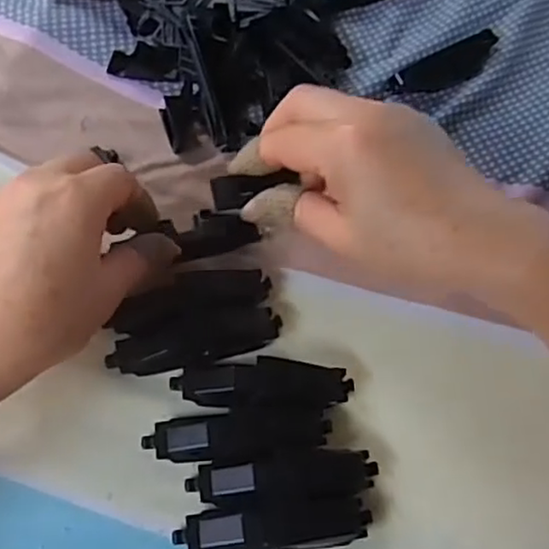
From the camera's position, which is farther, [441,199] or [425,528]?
[425,528]

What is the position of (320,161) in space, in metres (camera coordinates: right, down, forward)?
(0.019, -0.046, 0.279)

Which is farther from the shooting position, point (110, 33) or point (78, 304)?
point (110, 33)

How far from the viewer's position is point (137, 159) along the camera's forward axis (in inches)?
14.23

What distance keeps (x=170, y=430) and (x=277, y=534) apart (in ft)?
0.201

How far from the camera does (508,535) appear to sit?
31.3 centimetres

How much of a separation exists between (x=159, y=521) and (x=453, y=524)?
0.130m

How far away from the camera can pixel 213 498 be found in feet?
0.955

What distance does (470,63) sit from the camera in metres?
0.416

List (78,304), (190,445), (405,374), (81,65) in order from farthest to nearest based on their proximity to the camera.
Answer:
1. (81,65)
2. (405,374)
3. (190,445)
4. (78,304)

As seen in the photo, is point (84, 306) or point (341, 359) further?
point (341, 359)

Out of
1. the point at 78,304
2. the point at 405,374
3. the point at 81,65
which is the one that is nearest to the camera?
the point at 78,304

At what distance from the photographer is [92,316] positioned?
10.69 inches

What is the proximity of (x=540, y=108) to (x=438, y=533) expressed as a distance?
25.1cm

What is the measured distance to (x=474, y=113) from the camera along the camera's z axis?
15.80 inches

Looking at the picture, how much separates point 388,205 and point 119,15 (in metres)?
0.233

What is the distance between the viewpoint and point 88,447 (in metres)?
0.300

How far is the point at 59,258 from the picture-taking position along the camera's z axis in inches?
9.90

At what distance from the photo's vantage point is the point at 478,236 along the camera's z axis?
268 millimetres

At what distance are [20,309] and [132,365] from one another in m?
0.077

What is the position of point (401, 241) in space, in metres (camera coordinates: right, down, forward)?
(0.050, -0.013, 0.274)

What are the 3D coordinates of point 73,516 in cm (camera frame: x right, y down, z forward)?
(-8.5, 10.2, 28.8)

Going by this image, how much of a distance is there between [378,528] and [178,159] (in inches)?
8.14
